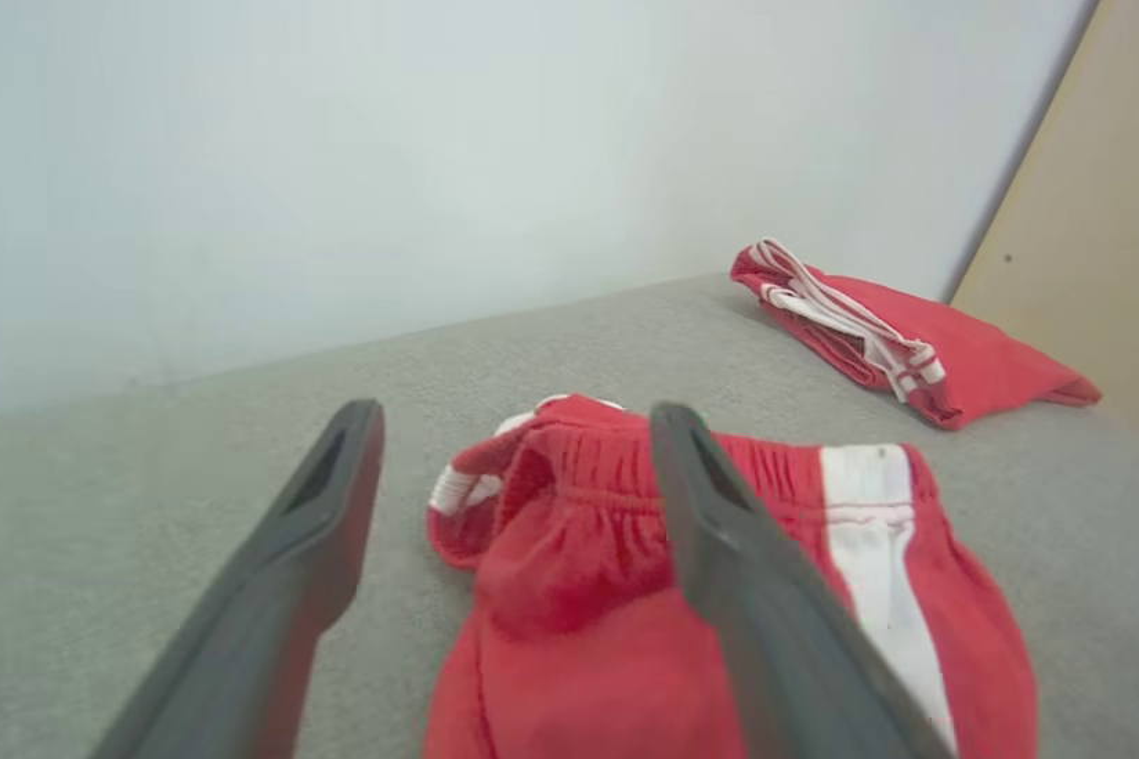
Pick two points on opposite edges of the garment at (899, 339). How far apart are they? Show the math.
True size ≈ 20.1 cm
Edge pixels: (740, 254), (1021, 405)
Size in pixels = √((1021 - 740)² + (405 - 254)²) = 319 px
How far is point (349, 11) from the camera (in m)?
0.442
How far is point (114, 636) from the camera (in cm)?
19.3
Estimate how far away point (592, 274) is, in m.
0.688
